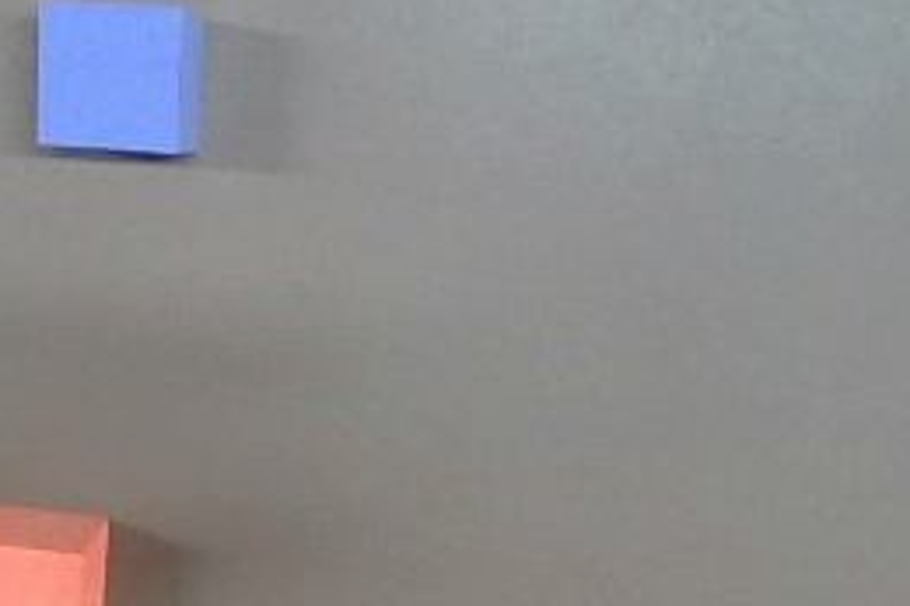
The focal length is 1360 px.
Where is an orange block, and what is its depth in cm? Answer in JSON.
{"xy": [22, 562], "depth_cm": 62.1}
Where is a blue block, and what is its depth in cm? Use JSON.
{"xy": [124, 68], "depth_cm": 56.6}
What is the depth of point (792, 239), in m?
0.63
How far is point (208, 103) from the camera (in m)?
0.63
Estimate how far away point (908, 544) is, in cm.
66.2
